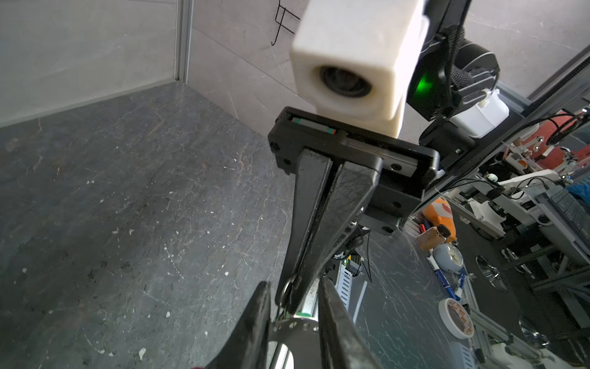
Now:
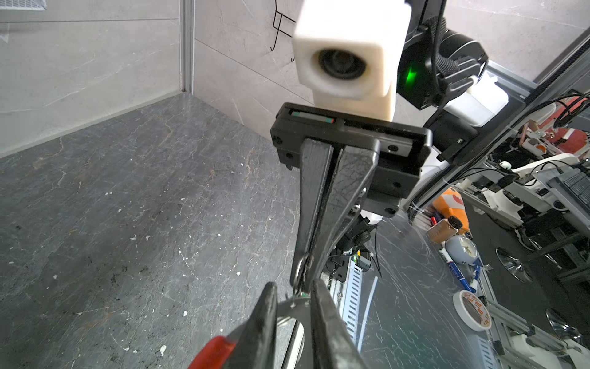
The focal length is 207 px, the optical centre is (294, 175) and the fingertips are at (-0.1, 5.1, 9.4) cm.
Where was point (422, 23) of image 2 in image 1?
[440, 31]
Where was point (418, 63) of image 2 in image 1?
[432, 73]
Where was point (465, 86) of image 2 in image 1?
[478, 99]
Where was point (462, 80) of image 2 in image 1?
[475, 92]
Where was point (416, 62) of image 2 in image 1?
[430, 72]
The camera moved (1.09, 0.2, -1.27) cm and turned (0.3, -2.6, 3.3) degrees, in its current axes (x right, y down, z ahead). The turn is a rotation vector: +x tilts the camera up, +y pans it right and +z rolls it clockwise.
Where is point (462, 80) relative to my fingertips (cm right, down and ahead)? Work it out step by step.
In image 1: (475, 92)
Lens distortion: small
Corrected for the turn = (475, 92) rotated by (-0.3, 2.6, -3.3) degrees = (486, 79)
Shift in x = 486 - 462 = 24 px
Pixels from centre = 486 - 294 = 192 px
Depth = (focal length * move right - pixels from centre * move ahead) / shift = (207 * 1.09 - 192 * (-1.27)) / 24 = (225.63 - (-243.84)) / 24 = 469.47 / 24 = 19.6 cm
Right of the camera: about 15.9 cm
Down from the camera: about -8.4 cm
Offset = (right, down, depth) - fingertips = (15.9, -8.4, 19.6) - (-0.1, 5.1, 9.4) = (16.0, -13.5, 10.2) cm
Between the fingers? no
